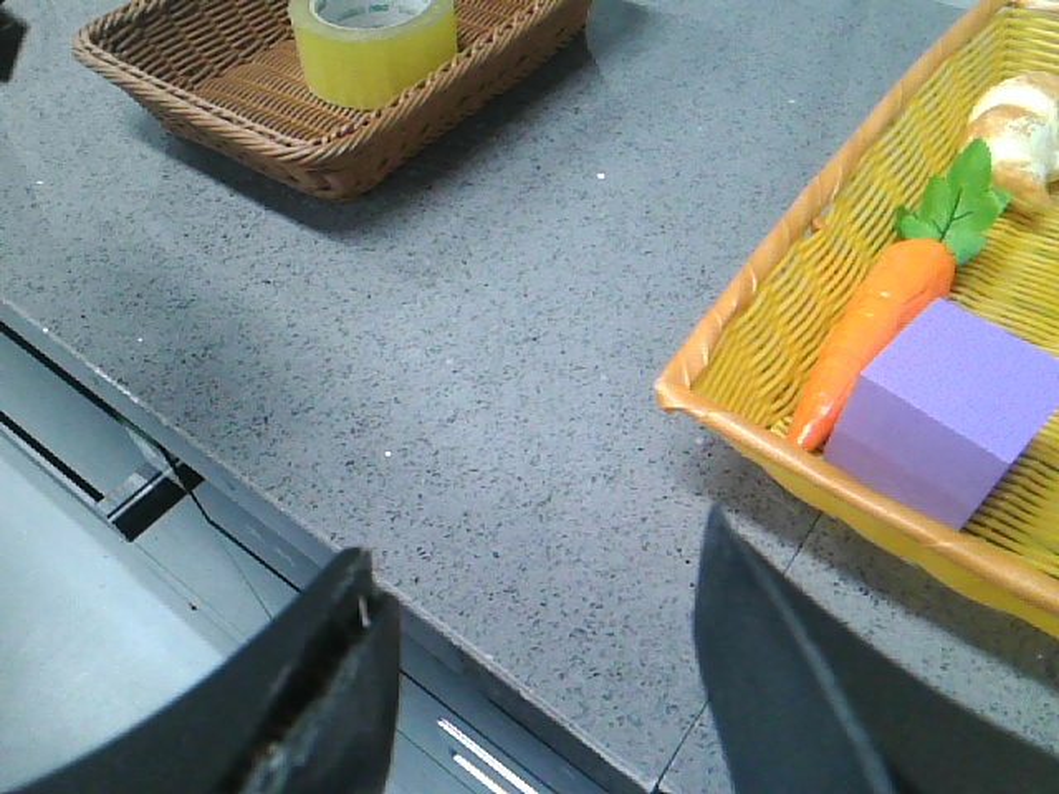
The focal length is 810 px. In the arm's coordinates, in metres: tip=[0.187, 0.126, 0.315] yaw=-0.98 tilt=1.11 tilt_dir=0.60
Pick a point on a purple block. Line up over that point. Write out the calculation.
Purple block: at (947, 406)
Spot straight below the gripper: below the picture
Offset right in the picture ~ 0.147 m
Offset up in the picture ~ 0.141 m
Picture right, in the arm's axes = (cos(yaw), sin(yaw)) = (cos(-0.98), sin(-0.98)) = (0.557, -0.830)
Picture up, in the arm's axes = (-sin(yaw), cos(yaw)) = (0.830, 0.557)
Move = offset right * picture right + offset up * picture up = 0.147 * (0.557, -0.830) + 0.141 * (0.830, 0.557) = (0.199, -0.043) m
Target = tip + move = (0.187, 0.126) + (0.199, -0.043) = (0.386, 0.083) m
Length of the move = sqrt(0.199**2 + (-0.043)**2) = 0.204 m
Lined up before the move (within 0.02 m)? 0.204 >= 0.02, so no
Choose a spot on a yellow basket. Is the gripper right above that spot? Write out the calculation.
Yellow basket: at (737, 373)
Spot straight below the gripper: below the picture
Offset right in the picture ~ 0.080 m
Offset up in the picture ~ 0.182 m
Picture right, in the arm's axes = (cos(yaw), sin(yaw)) = (cos(-0.98), sin(-0.98)) = (0.557, -0.830)
Picture up, in the arm's axes = (-sin(yaw), cos(yaw)) = (0.830, 0.557)
Move = offset right * picture right + offset up * picture up = 0.080 * (0.557, -0.830) + 0.182 * (0.830, 0.557) = (0.196, 0.035) m
Target = tip + move = (0.187, 0.126) + (0.196, 0.035) = (0.383, 0.161) m
Length of the move = sqrt(0.196**2 + 0.035**2) = 0.199 m
Lined up (within 0.02 m)? 0.199 >= 0.02, so no
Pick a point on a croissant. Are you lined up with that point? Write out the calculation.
Croissant: at (1016, 114)
Spot straight below the gripper: below the picture
Offset right in the picture ~ 0.256 m
Offset up in the picture ~ 0.344 m
Picture right, in the arm's axes = (cos(yaw), sin(yaw)) = (cos(-0.98), sin(-0.98)) = (0.557, -0.830)
Picture up, in the arm's axes = (-sin(yaw), cos(yaw)) = (0.830, 0.557)
Move = offset right * picture right + offset up * picture up = 0.256 * (0.557, -0.830) + 0.344 * (0.830, 0.557) = (0.428, -0.021) m
Target = tip + move = (0.187, 0.126) + (0.428, -0.021) = (0.615, 0.105) m
Length of the move = sqrt(0.428**2 + (-0.021)**2) = 0.429 m
Lined up (within 0.02 m)? 0.429 >= 0.02, so no
